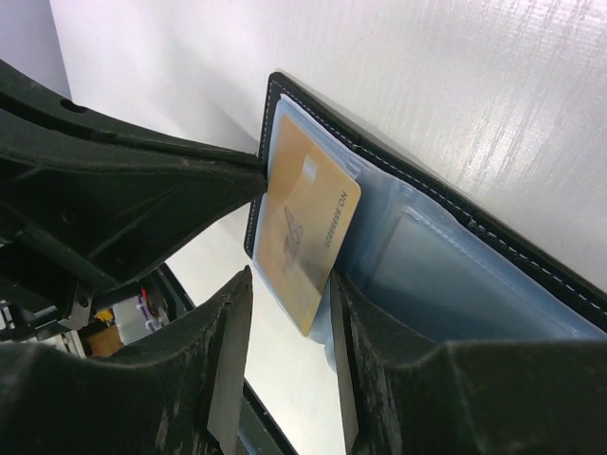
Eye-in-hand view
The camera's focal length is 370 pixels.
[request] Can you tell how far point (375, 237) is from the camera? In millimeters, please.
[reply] approx. 127 millimeters
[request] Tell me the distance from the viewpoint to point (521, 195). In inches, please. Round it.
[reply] approx. 4 inches
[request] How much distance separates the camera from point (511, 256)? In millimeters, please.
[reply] approx. 95 millimeters
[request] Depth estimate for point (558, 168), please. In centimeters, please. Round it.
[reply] approx. 8 centimeters
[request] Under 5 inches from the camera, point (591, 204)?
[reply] yes
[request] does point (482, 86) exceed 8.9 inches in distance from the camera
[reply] no
